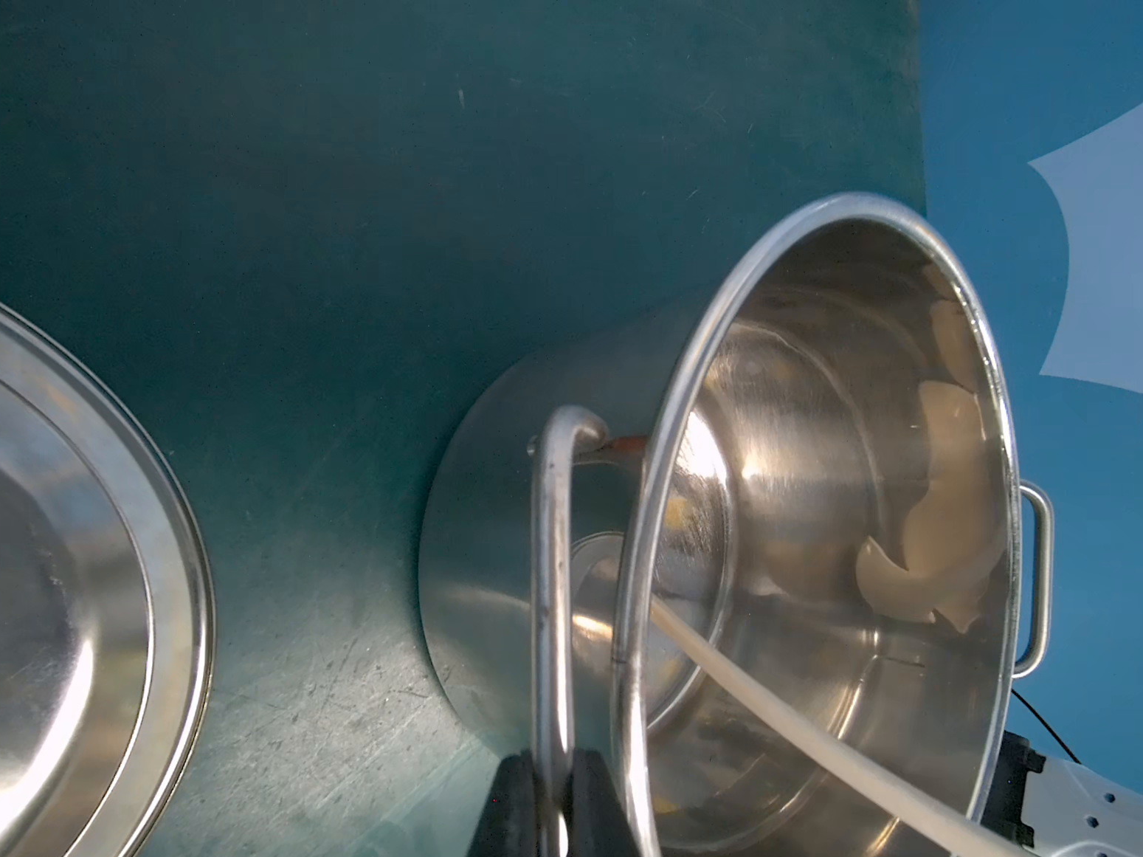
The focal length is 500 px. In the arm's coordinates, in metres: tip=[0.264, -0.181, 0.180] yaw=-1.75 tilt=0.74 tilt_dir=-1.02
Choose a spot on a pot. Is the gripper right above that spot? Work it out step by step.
Pot: pixel (800, 493)
Spot straight below the gripper: (364, 575)
Offset right in the image ≈ 0.246 m
Offset up in the image ≈ 0.029 m
Image right, in the arm's axes = (cos(yaw), sin(yaw)) = (cos(-1.75), sin(-1.75)) = (-0.178, -0.984)
Image up, in the arm's axes = (-sin(yaw), cos(yaw)) = (0.984, -0.178)
Move = offset right × image right + offset up × image up = 0.246 × (-0.178, -0.984) + 0.029 × (0.984, -0.178) = (-0.015, -0.247) m
Target = tip + move = (0.264, -0.181) + (-0.015, -0.247) = (0.249, -0.428) m
Distance to move = √((-0.015)² + (-0.247)²) = 0.247 m
Lined up (within 0.02 m)? 0.247 ≥ 0.02, so no
